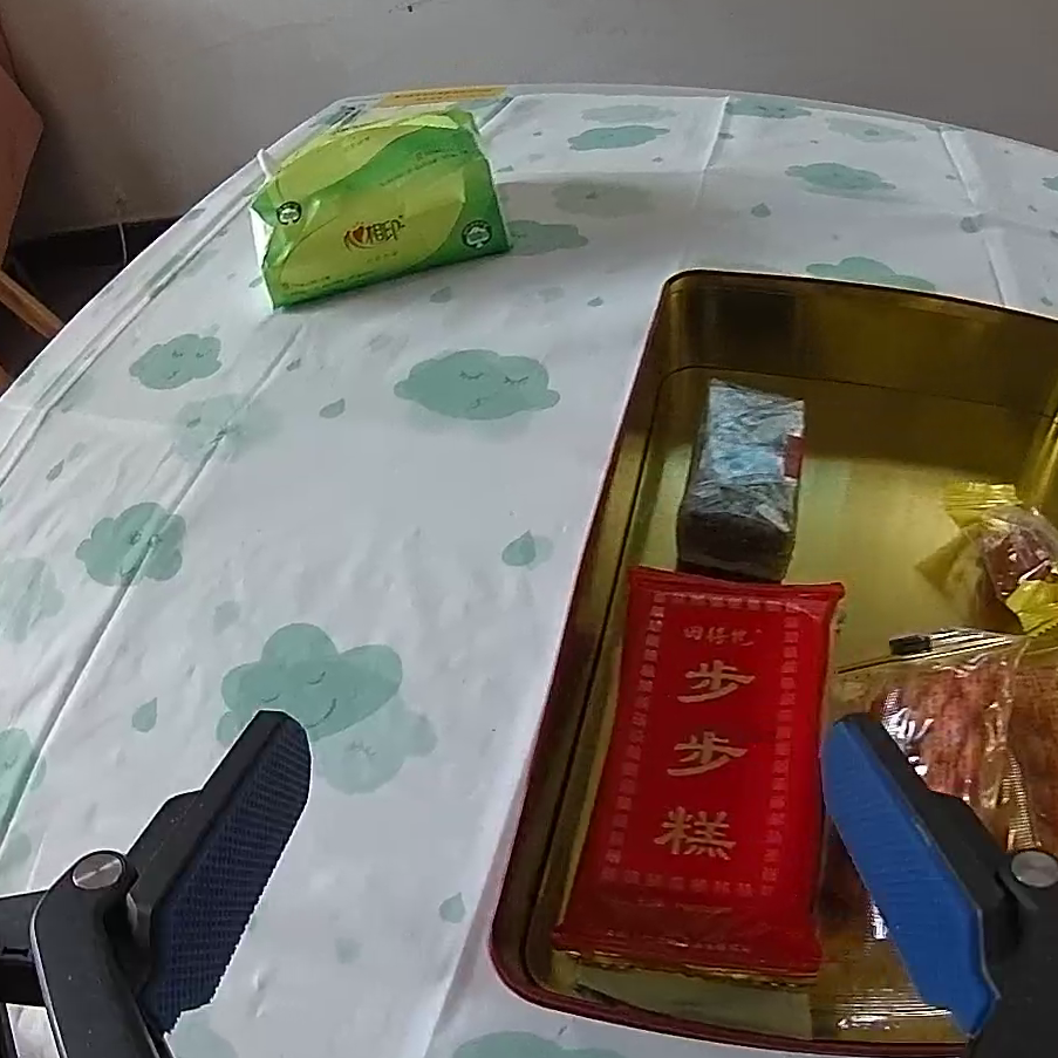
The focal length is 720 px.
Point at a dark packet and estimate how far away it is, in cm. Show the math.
Location: (742, 478)
Edges: (689, 474), (796, 493)
Size in the image = sqrt((796 - 689)**2 + (493 - 474)**2) = 109 px
Real size ~ 3.4 cm
Distance = focal length * real size / size in the image = 720 * 3.4 / 109 = 22.5 cm
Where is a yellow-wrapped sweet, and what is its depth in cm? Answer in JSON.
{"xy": [1017, 560], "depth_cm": 19.4}
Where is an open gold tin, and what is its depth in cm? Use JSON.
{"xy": [865, 304], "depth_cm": 24.1}
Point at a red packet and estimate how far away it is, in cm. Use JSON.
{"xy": [712, 760], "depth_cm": 16.4}
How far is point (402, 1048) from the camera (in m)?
0.151
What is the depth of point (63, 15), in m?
1.181
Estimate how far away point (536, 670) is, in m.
0.219
